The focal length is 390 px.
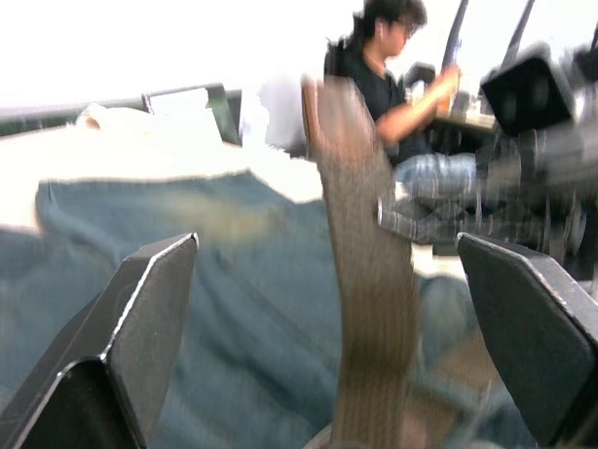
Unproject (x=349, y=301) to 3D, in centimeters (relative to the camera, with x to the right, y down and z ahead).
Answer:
(1.9, 2.9, 14.3)

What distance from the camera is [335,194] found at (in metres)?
0.142

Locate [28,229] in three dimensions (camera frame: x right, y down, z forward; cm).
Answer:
(-24.5, 0.4, 34.0)

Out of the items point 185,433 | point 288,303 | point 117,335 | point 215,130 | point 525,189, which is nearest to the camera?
point 117,335

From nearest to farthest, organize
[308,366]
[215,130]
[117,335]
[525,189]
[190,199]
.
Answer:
[117,335]
[525,189]
[308,366]
[190,199]
[215,130]

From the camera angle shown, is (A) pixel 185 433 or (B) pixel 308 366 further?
(B) pixel 308 366

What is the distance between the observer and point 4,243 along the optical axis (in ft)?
0.969

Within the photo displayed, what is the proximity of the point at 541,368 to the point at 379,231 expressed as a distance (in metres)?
0.080

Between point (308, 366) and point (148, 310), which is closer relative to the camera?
point (148, 310)

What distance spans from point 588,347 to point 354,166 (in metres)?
0.099

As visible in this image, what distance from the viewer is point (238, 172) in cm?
57.1

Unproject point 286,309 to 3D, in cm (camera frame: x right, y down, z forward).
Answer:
(-1.0, 6.6, 30.0)

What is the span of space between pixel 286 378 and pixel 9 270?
214 mm

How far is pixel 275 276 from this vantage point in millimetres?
338

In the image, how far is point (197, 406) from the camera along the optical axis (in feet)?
0.680

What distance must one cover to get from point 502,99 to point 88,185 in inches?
16.23

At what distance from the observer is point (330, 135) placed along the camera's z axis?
0.483 ft

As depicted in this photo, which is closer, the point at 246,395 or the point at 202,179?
the point at 246,395

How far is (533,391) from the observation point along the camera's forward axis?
7.3 cm

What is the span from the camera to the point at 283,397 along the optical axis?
22.3cm

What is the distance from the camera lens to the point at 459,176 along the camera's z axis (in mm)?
160

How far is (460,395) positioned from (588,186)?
148 mm
